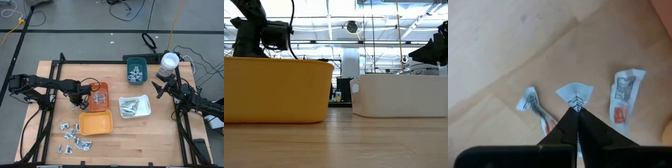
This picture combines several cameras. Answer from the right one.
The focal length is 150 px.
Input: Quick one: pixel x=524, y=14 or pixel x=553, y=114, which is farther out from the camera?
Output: pixel x=553, y=114
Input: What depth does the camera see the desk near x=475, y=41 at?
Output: about 0.110 m
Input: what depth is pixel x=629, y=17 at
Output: about 0.104 m
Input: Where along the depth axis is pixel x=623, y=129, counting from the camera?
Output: about 0.141 m
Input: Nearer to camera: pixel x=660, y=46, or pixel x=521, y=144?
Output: pixel x=660, y=46
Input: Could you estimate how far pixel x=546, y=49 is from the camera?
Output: about 0.113 m
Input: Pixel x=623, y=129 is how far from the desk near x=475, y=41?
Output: about 0.144 m
